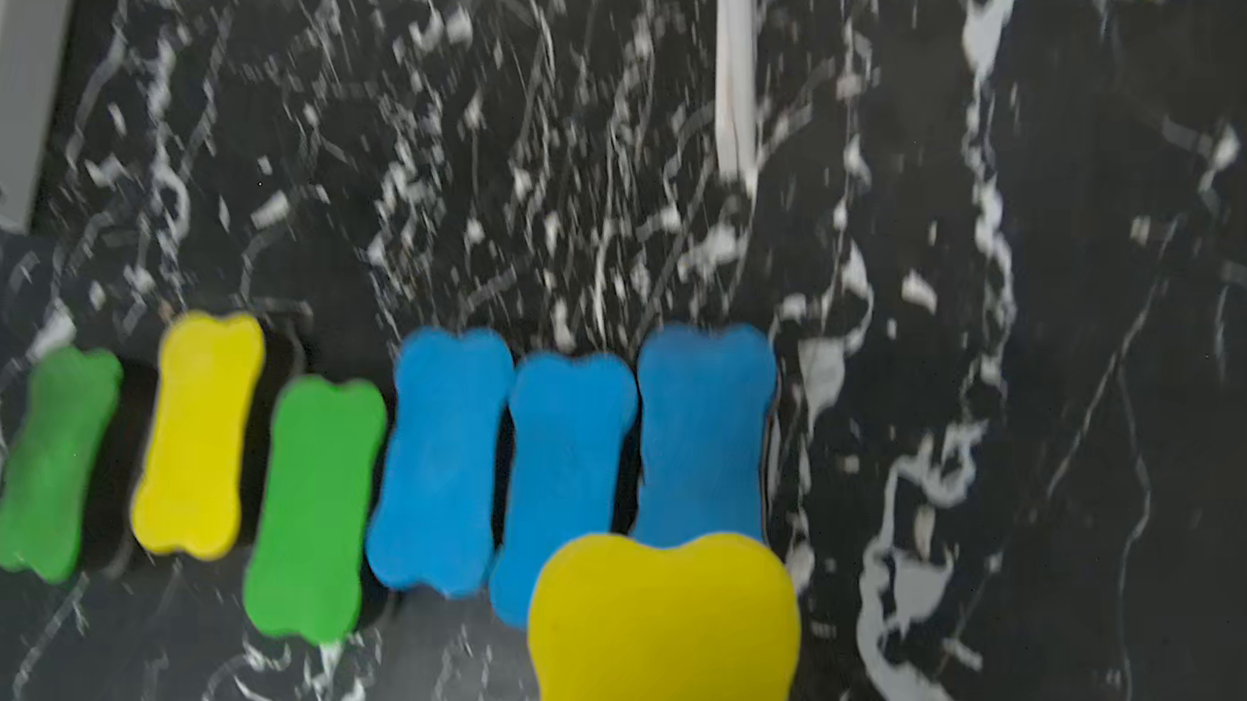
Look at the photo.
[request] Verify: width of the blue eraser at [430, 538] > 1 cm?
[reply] Yes.
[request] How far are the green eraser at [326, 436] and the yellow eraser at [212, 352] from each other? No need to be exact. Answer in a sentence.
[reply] The distance of the green eraser at [326, 436] from the yellow eraser at [212, 352] is about 5 cm.
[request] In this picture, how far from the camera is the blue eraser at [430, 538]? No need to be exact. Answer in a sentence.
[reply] In this image, the depth of the blue eraser at [430, 538] is roughly 18 cm.
